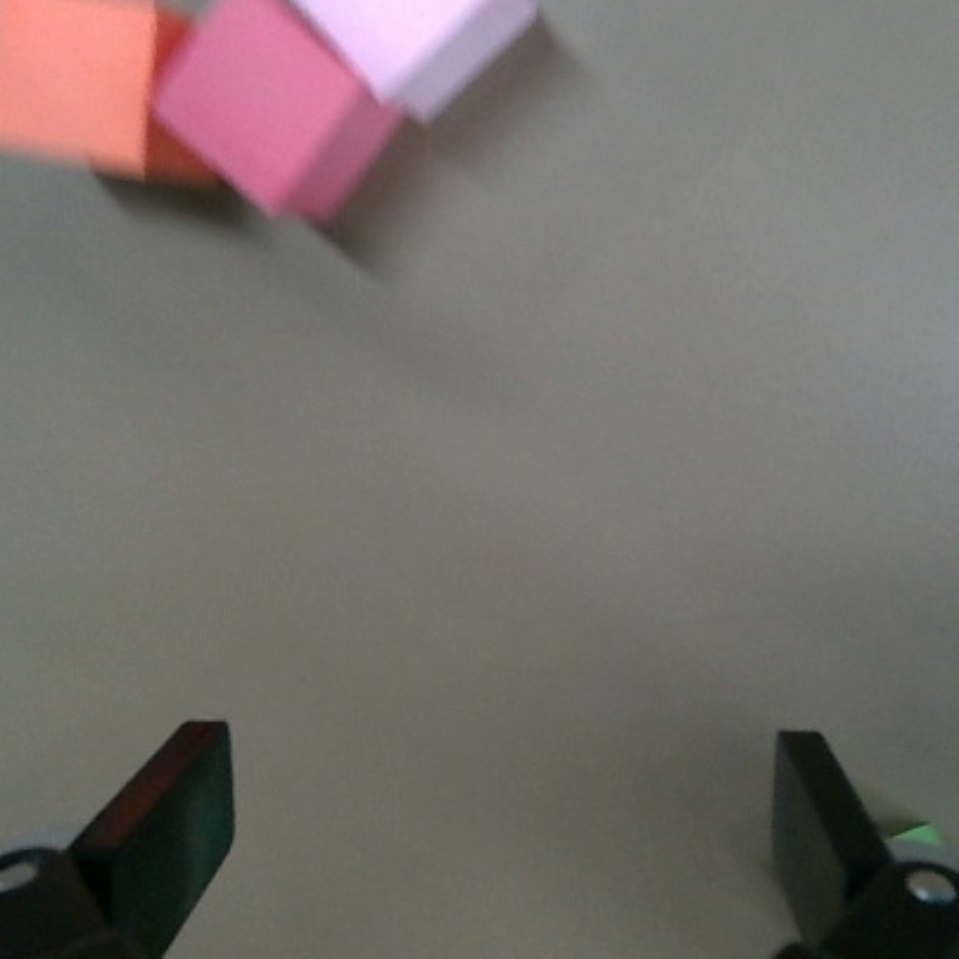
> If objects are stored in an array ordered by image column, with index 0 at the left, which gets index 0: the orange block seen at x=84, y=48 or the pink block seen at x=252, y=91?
the orange block
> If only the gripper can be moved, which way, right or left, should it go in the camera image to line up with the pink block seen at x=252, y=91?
left
